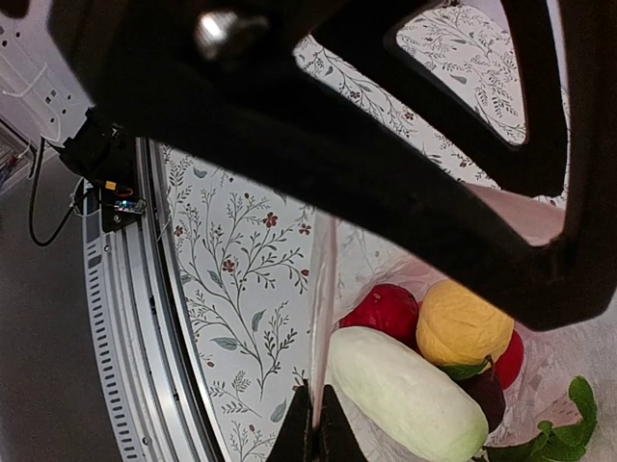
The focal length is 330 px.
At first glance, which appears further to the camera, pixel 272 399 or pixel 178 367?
pixel 178 367

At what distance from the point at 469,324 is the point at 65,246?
565 mm

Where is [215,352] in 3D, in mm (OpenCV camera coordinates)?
(-109, 143, 351)

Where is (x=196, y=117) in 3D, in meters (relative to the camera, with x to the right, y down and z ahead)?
(-0.012, -0.012, 0.033)

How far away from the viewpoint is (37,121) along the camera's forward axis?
0.891 feet

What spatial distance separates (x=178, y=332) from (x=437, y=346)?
0.978ft

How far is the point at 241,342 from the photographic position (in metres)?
0.353

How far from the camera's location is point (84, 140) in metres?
0.342

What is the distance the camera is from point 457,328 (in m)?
0.196

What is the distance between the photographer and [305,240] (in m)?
0.392

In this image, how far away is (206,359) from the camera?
34.9 cm

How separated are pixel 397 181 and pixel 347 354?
0.634 ft

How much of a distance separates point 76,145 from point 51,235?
0.749ft

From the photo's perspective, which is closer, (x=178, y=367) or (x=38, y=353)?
(x=178, y=367)

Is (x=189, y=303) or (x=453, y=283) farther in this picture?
(x=189, y=303)

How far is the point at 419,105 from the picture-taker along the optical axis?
0.258ft

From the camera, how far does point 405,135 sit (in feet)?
1.425
